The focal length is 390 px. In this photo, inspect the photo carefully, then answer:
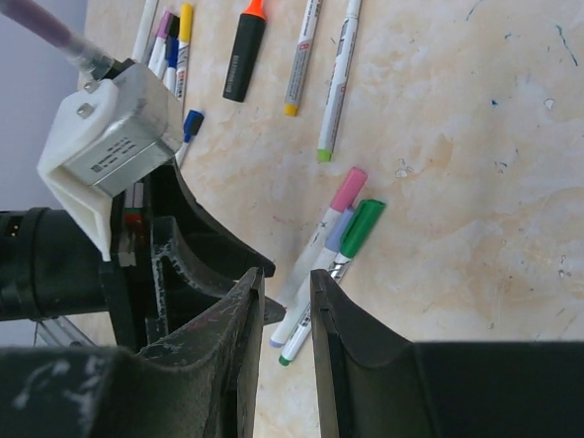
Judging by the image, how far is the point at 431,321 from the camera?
221 millimetres

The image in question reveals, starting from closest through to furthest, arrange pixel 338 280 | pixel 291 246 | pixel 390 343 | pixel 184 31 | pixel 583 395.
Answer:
pixel 583 395 < pixel 390 343 < pixel 338 280 < pixel 291 246 < pixel 184 31

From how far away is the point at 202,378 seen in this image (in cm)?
5.1

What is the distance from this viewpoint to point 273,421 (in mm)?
300

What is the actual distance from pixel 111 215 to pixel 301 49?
19.9 cm

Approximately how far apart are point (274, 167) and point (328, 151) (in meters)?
0.063

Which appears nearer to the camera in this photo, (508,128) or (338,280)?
(508,128)

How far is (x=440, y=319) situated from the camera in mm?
217

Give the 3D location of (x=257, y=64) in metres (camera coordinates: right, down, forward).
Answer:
(-0.031, -0.137, 0.346)

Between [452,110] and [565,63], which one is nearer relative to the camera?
[565,63]

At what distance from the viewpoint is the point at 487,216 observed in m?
0.204

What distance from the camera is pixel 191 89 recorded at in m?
0.421

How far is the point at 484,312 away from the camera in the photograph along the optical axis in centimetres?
20.1

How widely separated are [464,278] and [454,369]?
0.195m

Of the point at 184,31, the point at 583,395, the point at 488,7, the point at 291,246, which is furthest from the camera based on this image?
the point at 184,31

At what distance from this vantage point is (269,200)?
323 millimetres

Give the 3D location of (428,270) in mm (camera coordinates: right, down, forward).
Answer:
(80, 30, 224)

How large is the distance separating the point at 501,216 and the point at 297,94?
0.174 m

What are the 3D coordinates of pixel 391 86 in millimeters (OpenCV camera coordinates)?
(65, -86, 250)

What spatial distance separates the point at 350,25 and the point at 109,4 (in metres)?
0.515

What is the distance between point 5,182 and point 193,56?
48.6cm

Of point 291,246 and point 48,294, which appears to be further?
point 291,246

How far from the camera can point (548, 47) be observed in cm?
19.0
